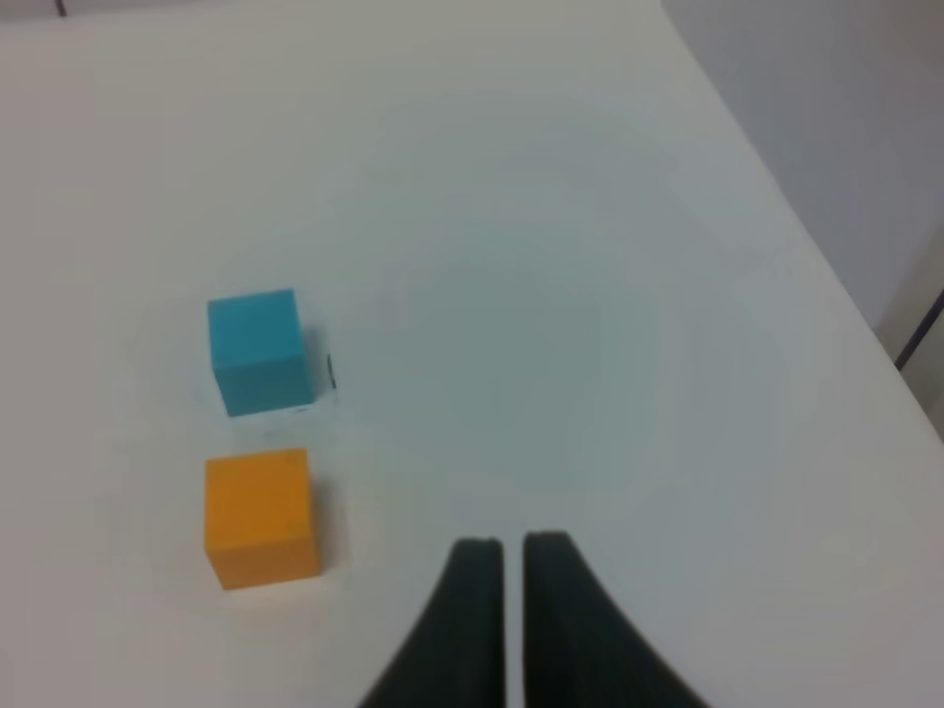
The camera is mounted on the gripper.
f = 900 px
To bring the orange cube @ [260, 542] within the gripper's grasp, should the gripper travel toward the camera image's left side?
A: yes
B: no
A

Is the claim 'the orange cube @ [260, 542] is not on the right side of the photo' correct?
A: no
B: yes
B

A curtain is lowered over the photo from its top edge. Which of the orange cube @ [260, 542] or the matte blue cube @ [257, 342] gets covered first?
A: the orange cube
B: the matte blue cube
B

